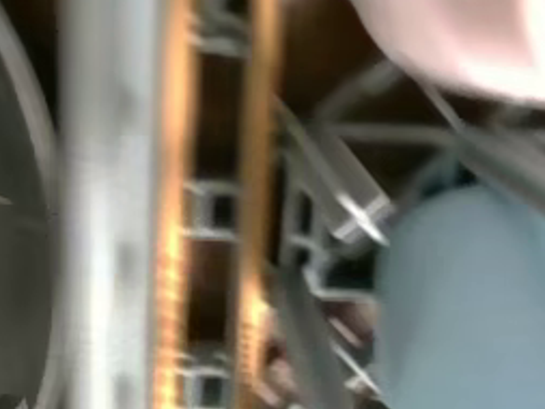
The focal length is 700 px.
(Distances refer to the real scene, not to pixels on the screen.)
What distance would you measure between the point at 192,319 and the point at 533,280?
0.366ft

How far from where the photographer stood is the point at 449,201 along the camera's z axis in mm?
209

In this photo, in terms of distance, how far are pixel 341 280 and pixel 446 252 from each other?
0.169ft

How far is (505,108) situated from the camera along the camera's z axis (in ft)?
0.739

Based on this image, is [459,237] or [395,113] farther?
[395,113]

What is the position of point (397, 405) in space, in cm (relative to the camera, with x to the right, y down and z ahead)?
(3.0, 4.9, 17.7)

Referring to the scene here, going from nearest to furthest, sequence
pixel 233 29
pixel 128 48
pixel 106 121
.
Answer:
pixel 106 121 < pixel 128 48 < pixel 233 29

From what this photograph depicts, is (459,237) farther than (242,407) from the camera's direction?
No

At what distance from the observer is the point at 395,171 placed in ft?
0.753

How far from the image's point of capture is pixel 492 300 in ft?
0.586

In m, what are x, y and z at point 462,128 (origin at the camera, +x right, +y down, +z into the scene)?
(0.057, -0.024, 0.222)

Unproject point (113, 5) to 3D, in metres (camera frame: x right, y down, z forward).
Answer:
(-0.029, -0.036, 0.123)

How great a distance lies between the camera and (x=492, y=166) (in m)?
0.201

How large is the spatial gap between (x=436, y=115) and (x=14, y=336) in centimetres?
16.4

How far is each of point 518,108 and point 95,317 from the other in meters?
0.150

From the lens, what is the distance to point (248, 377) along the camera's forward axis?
24.9 cm

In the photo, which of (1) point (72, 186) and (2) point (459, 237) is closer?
(1) point (72, 186)

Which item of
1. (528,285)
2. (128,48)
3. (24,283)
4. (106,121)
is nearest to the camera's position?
(106,121)

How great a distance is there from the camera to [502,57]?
13.7 cm

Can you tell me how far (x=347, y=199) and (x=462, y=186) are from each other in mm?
85

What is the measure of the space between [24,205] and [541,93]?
162mm

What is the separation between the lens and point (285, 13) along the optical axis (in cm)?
21.3

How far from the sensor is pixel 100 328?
0.467 feet
